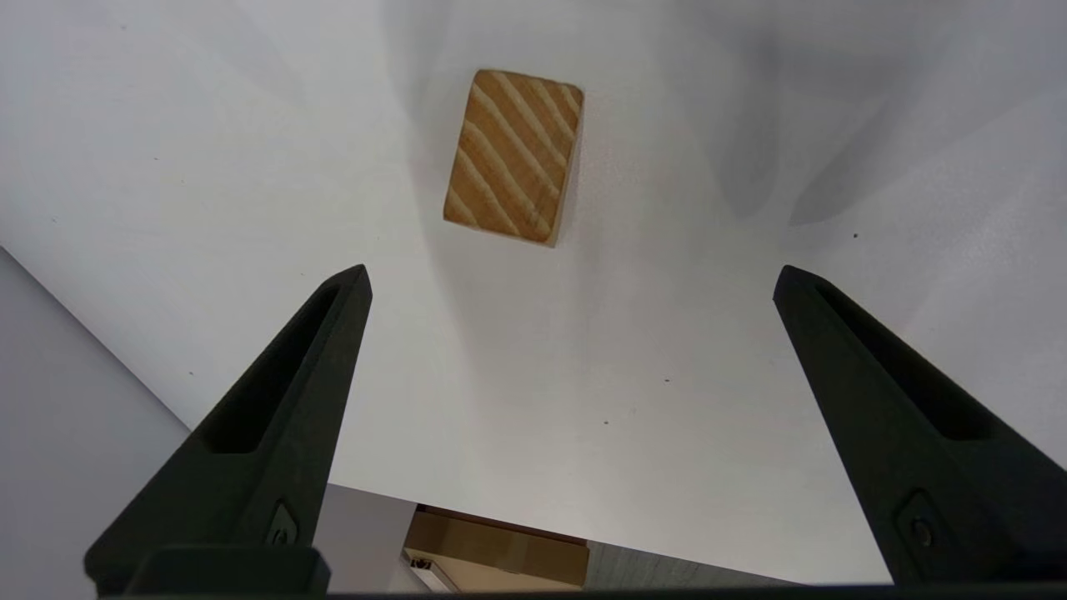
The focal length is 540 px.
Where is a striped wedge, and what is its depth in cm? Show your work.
Position in the image: (515, 157)
Opposite edges: (497, 233), (532, 77)
Size in the image = sqrt((532 - 497)**2 + (233 - 77)**2) = 160 px
Actual size ~ 3.5 cm
Distance = focal length * actual size / size in the image = 540 * 3.5 / 160 = 11.8 cm
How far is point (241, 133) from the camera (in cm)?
15.2
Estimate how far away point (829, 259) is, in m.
0.139
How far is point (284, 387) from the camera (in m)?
0.089
